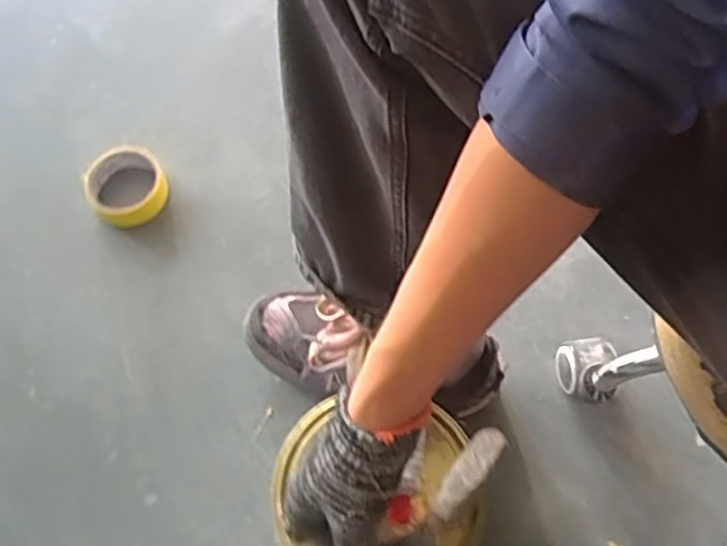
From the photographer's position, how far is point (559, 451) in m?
0.661

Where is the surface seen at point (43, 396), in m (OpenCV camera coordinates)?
(-0.330, 0.127, 0.693)

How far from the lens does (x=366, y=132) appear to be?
44.8cm

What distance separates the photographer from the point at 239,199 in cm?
79.2

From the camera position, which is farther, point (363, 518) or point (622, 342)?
point (622, 342)

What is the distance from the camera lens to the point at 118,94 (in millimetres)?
863

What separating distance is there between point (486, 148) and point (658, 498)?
18.61 inches

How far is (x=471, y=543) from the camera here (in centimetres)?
50.3

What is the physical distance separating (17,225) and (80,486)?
1.044ft

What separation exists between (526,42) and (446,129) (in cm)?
10.1

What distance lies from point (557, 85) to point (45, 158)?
70.7 cm

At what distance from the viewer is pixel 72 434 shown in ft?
2.230

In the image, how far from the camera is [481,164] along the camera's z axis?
33.6 cm

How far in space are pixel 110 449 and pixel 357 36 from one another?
49.0 centimetres

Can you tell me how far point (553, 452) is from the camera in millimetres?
660

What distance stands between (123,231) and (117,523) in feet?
1.043

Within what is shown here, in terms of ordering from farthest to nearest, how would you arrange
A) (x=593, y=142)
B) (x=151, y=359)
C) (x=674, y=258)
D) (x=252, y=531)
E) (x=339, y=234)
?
(x=151, y=359), (x=252, y=531), (x=339, y=234), (x=674, y=258), (x=593, y=142)

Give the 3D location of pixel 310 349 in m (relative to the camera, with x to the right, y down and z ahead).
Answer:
(-0.049, 0.070, 0.617)

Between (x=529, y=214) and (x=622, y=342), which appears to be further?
(x=622, y=342)

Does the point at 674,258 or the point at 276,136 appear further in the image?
the point at 276,136

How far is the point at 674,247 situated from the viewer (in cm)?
40.3

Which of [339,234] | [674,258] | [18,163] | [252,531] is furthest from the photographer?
[18,163]

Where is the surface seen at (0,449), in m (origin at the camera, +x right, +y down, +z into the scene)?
(-0.359, 0.175, 0.664)
